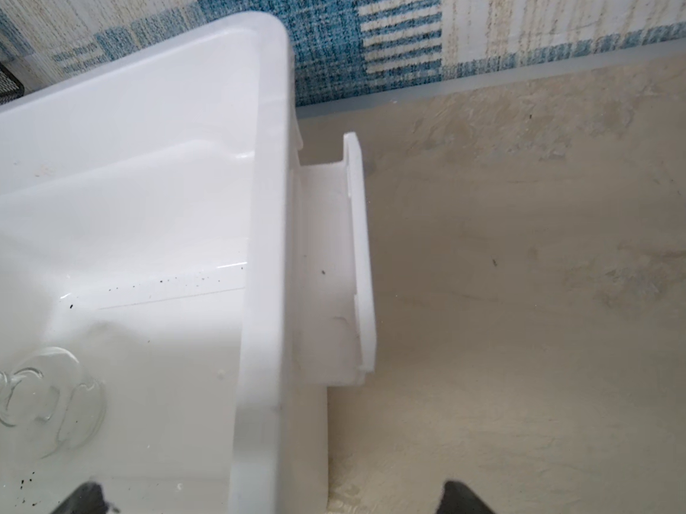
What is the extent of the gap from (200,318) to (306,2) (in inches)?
10.90

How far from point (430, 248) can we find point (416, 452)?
0.134m

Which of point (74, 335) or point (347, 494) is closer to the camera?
point (347, 494)

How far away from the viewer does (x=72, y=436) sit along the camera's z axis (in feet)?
0.957

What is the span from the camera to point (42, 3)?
1.208ft

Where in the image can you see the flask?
(41,399)

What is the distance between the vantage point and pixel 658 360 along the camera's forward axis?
10.00 inches

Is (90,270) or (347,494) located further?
(90,270)

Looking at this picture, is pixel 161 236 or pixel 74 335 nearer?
pixel 161 236

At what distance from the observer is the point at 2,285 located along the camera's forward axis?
0.309m

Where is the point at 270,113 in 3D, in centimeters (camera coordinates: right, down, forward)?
(-3.0, -5.2, 15.8)

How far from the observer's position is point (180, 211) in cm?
28.4

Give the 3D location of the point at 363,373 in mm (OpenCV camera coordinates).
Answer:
(6, 38, 139)

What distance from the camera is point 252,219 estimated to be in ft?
0.443

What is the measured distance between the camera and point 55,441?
0.957ft

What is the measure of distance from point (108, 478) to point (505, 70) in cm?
46.3

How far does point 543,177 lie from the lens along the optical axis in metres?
0.324

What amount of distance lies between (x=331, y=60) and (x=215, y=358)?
0.291 m
